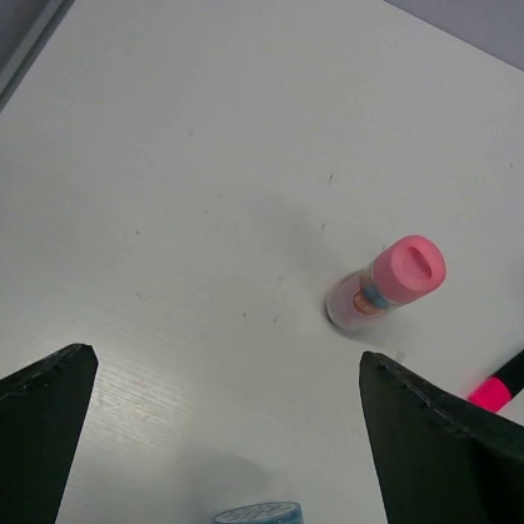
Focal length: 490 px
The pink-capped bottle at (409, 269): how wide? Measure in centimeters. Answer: 3.6 centimeters
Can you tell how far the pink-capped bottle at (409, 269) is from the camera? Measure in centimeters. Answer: 32.4 centimeters
